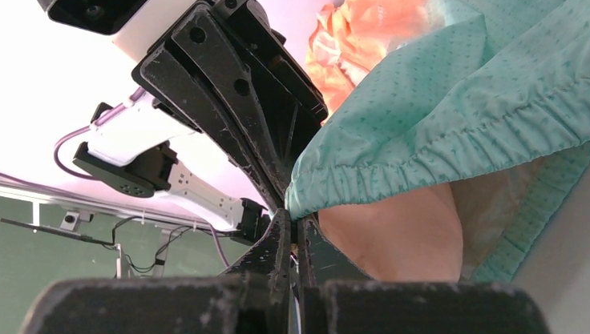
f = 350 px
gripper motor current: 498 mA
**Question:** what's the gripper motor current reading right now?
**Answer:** it's 498 mA

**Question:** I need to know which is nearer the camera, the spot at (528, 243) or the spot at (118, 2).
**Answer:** spot at (118, 2)

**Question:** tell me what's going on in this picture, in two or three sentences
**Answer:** a piece of teal cloth with a small dotted pattern is at the tips of the gripper, with orange and peach-coloured fabric behind it. black and white robot parts with cables reach in from the upper left, over a pale pinkish surface. a green area with some wires and a metal rail shows at the lower left.

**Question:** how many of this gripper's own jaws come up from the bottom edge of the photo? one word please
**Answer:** two

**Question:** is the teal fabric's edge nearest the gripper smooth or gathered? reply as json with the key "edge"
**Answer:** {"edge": "gathered"}

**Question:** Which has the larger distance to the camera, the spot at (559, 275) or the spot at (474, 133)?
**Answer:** spot at (559, 275)

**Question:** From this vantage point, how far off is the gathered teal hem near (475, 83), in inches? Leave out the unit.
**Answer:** 6.6

